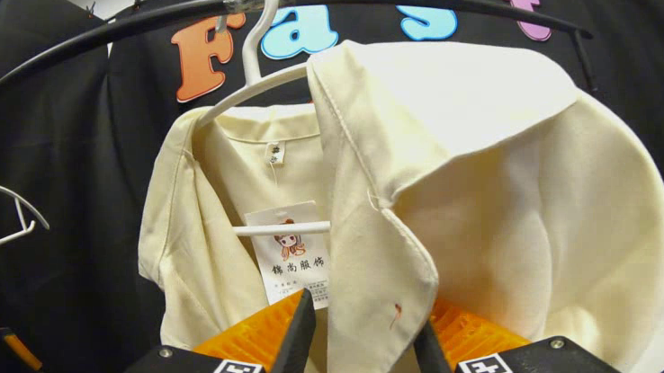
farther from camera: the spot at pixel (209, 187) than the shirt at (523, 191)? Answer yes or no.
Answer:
Yes
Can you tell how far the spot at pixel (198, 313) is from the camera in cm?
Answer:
18.6
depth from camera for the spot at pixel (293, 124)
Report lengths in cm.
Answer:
23.4
